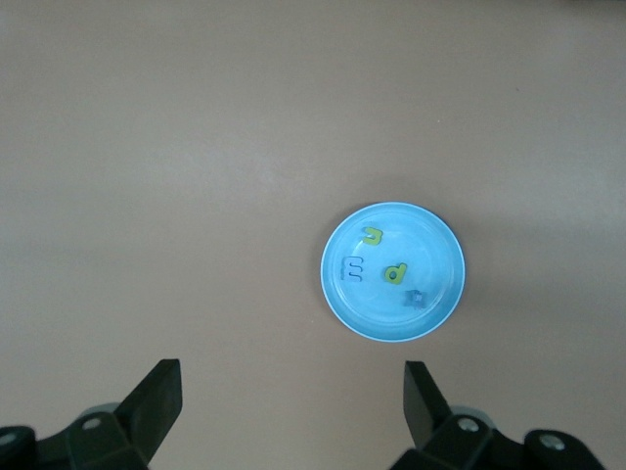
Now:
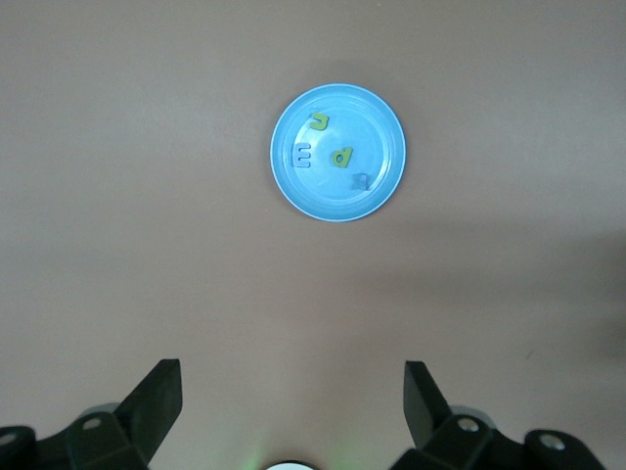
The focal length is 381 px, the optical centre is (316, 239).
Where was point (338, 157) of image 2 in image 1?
[392, 273]
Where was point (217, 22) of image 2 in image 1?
[276, 130]
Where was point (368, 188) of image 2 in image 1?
[421, 306]
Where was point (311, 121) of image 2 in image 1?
[365, 236]
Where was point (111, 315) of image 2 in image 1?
hidden
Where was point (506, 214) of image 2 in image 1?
[572, 346]
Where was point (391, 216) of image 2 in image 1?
[444, 338]
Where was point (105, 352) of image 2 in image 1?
hidden
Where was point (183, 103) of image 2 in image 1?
[234, 207]
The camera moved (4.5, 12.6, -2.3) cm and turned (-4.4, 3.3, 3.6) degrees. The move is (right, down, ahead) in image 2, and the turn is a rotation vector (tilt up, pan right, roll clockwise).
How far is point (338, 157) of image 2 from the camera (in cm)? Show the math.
Match in image 1: (392, 273)
Lens distortion: small
With the camera's turn undone = (392, 273) rotated by (4.4, -3.3, -3.6) degrees = (370, 239)
Disparity in y = 239 - 157 = 82 px
Pixels from centre = 239 - 239 = 0 px
Depth = (focal length · move down - pixels from centre · move ahead) / disparity = (381 · 12.6 - 0 · (-2.3)) / 82 = (4800.6 - 0) / 82 = 4800.6 / 82 = 58.5 cm
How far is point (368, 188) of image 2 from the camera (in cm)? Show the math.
Match in image 1: (421, 306)
Lens distortion: small
With the camera's turn undone = (421, 306) rotated by (4.4, -3.3, -3.6) degrees = (400, 270)
Disparity in y = 270 - 188 = 82 px
Pixels from centre = 270 - 239 = 31 px
Depth = (focal length · move down - pixels from centre · move ahead) / disparity = (381 · 12.6 - 31 · (-2.3)) / 82 = (4800.6 - (-71.3)) / 82 = 4871.9 / 82 = 59.4 cm
